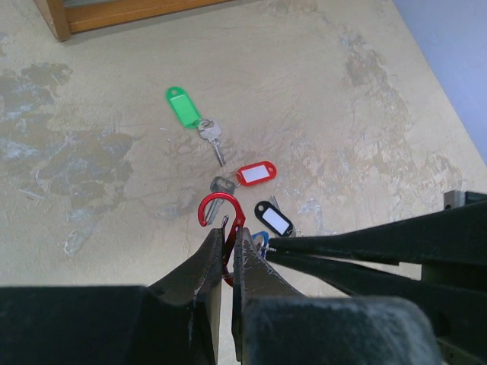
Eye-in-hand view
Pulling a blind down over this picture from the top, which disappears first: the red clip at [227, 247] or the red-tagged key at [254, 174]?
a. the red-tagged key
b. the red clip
a.
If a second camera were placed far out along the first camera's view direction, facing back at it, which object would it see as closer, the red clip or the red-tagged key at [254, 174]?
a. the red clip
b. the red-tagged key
b.
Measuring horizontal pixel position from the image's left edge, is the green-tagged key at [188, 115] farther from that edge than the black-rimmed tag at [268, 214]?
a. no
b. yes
a.
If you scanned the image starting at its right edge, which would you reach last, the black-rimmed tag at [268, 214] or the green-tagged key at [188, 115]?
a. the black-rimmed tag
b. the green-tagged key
b.
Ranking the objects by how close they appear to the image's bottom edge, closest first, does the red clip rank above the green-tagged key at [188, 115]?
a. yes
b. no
a.
